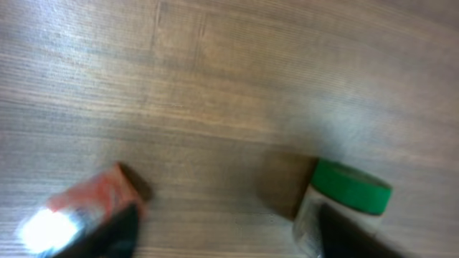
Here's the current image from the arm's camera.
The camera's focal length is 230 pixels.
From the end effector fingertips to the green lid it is 140 mm.
